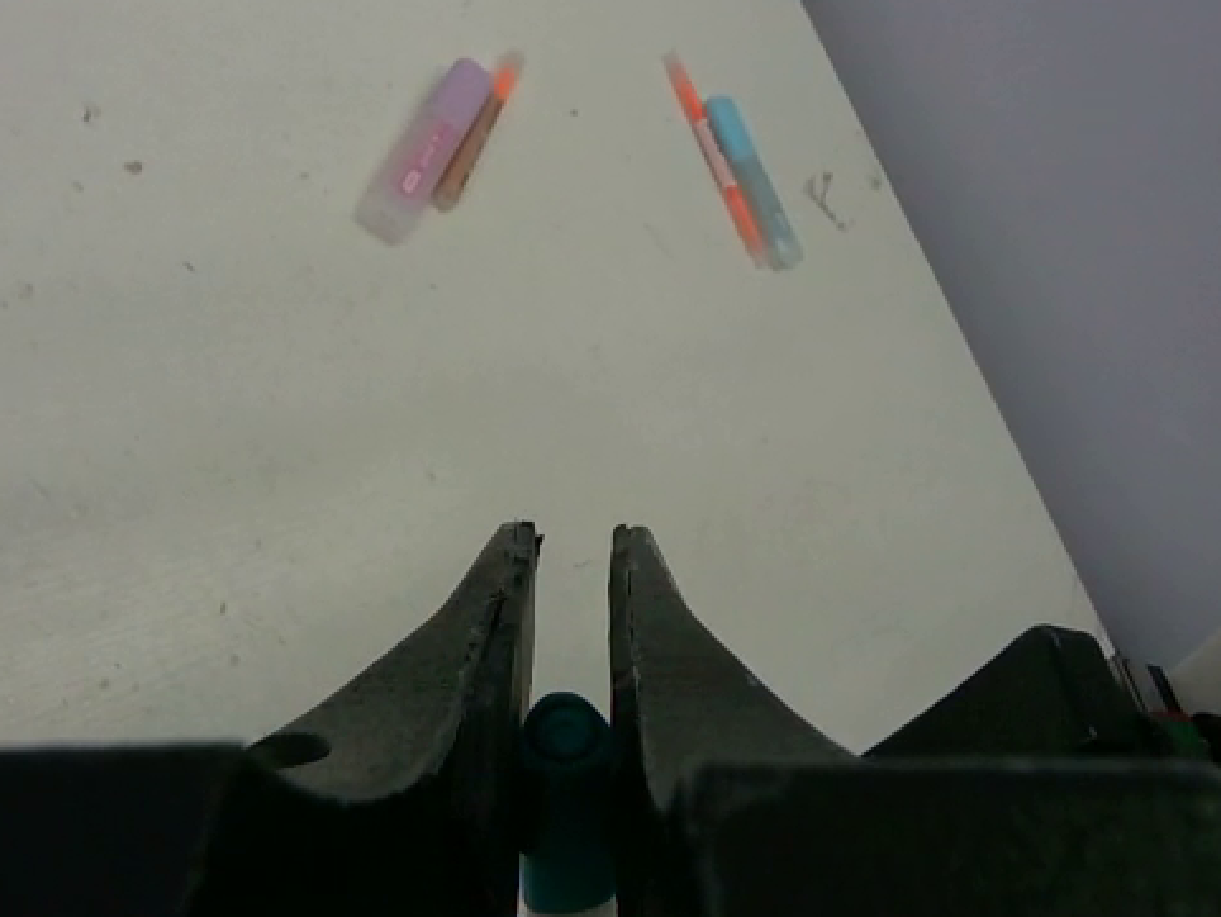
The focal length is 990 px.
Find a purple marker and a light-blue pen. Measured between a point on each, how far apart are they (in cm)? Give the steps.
Purple marker: at (396, 196), depth ≈ 45.5 cm
Light-blue pen: at (723, 115), depth ≈ 63.5 cm
Gap across the image ≈ 18.5 cm
Depth gap = 63.5 - 45.5 = 18.0 cm
Straight-line distance = √(gap across the image² + depth gap²) = √(18.5² + 18.0²) = 25.8 cm
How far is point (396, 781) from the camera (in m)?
0.061
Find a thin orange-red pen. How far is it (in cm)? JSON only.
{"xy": [735, 201], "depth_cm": 61.9}
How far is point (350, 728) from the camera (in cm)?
7.7
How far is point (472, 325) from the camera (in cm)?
46.8
